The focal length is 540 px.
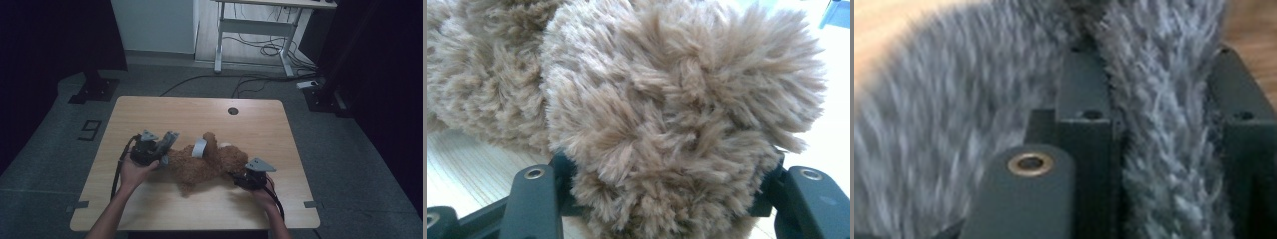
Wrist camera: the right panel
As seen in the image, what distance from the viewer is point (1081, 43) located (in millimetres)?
109

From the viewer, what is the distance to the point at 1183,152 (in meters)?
0.083

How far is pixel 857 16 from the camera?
24.2cm

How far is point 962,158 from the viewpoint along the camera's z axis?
131 millimetres

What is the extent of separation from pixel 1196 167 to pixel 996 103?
6.6 cm

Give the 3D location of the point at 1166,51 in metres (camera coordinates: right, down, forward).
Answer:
(0.017, -0.011, 0.088)

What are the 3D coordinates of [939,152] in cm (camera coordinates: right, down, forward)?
(-2.9, 0.8, 13.2)

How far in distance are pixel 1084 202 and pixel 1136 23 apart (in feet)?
0.103

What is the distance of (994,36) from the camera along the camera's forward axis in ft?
0.470

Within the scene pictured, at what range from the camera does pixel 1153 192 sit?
83 millimetres

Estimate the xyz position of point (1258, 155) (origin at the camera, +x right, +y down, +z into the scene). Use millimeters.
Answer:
(30, 6, 83)

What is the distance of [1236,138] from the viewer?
0.082 metres

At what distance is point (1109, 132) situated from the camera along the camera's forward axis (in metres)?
0.084

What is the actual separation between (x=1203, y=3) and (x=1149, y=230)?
0.128 ft

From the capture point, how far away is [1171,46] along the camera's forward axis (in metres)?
0.089
